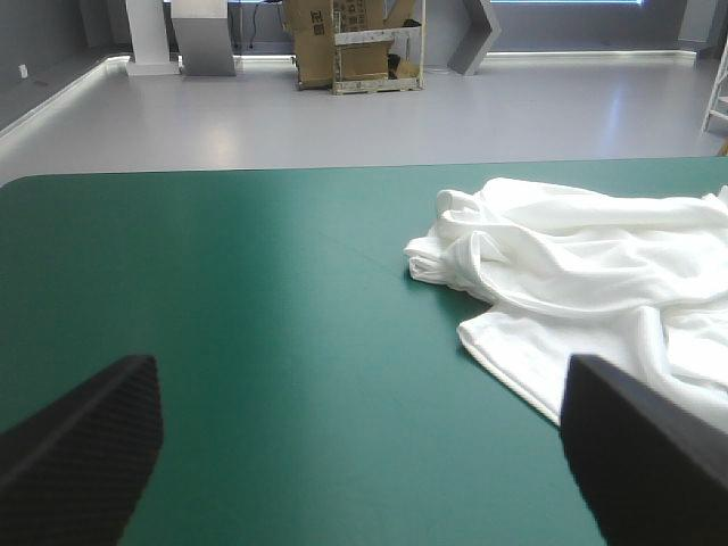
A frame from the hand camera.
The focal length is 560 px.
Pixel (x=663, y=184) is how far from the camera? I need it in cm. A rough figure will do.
67
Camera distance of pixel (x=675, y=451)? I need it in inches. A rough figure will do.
3
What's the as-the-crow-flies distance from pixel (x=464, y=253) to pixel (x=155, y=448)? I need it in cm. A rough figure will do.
34
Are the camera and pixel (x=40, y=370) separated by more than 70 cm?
Nope.
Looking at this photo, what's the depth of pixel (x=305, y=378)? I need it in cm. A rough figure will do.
36
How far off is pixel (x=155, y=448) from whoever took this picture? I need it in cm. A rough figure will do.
12
